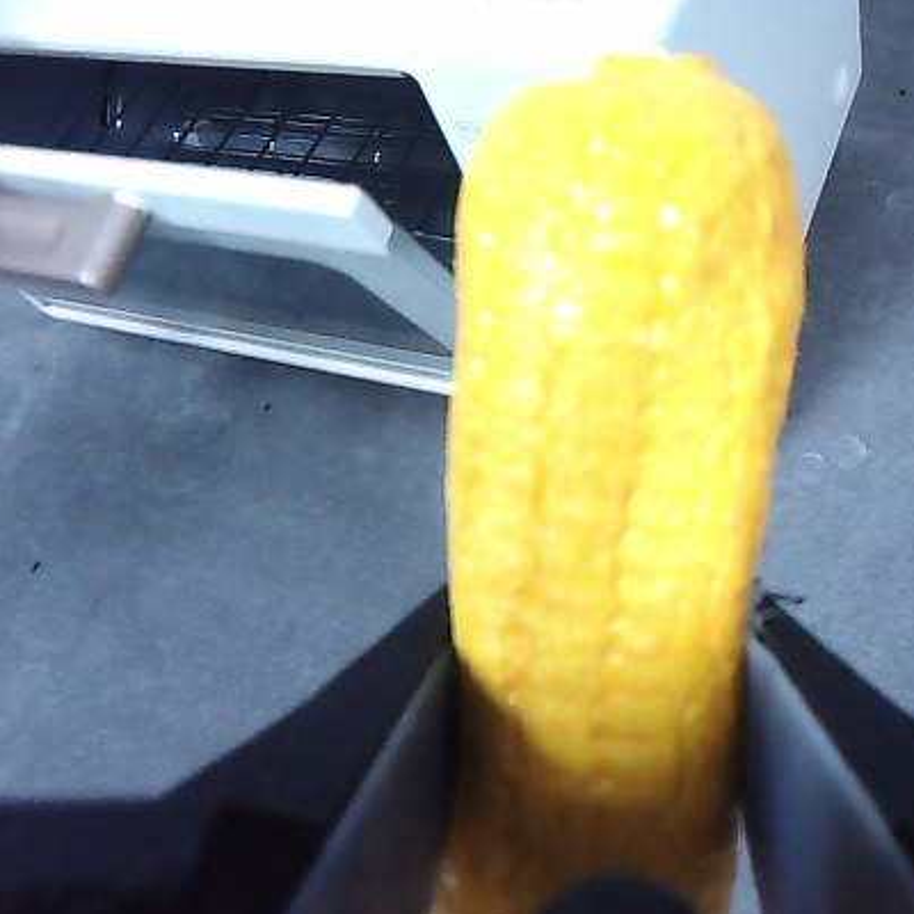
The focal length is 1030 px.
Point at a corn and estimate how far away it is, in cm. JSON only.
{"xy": [618, 485], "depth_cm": 9.7}
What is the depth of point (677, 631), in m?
0.102
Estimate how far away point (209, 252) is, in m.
0.408
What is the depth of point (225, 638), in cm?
42.5
